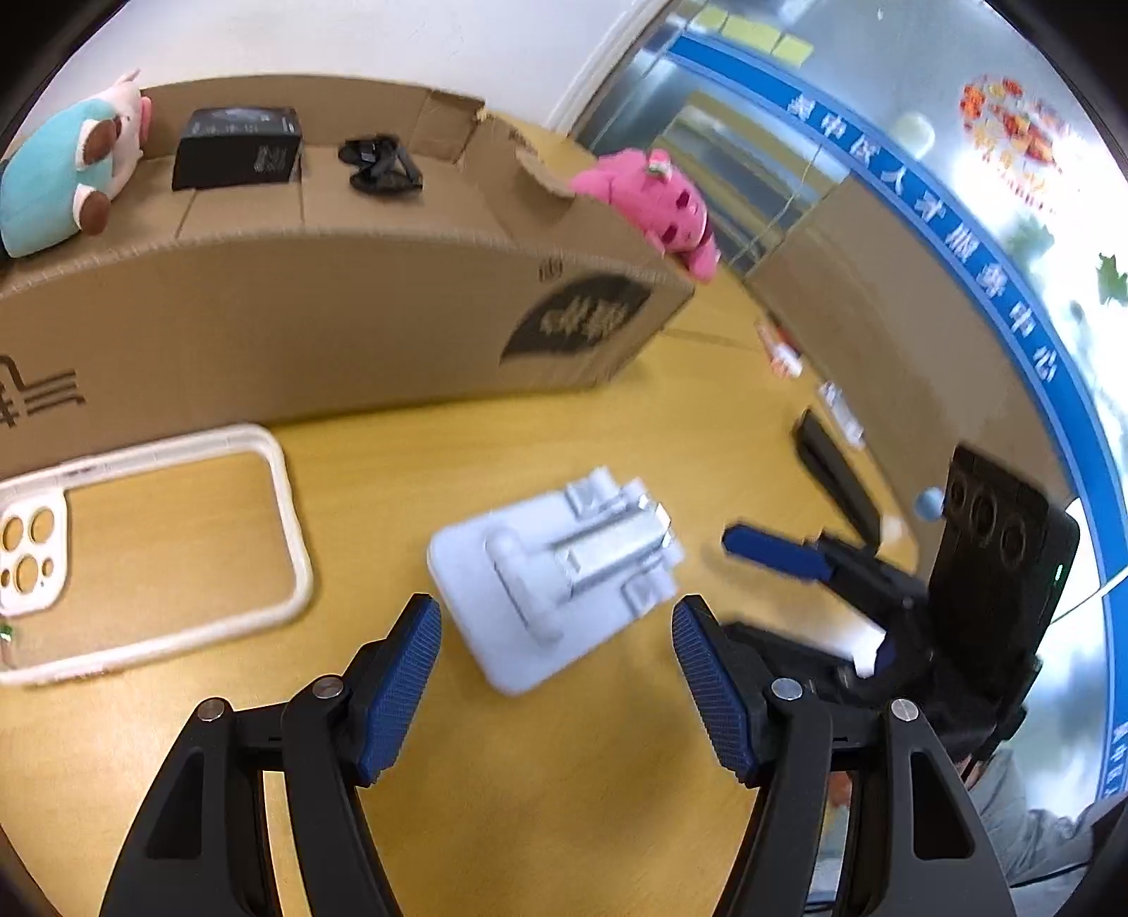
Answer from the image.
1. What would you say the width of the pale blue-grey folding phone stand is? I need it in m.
0.058 m
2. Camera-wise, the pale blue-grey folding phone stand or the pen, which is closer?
the pale blue-grey folding phone stand
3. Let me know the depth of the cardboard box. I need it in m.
0.106 m
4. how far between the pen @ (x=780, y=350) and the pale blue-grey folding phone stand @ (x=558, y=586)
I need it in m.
0.517 m
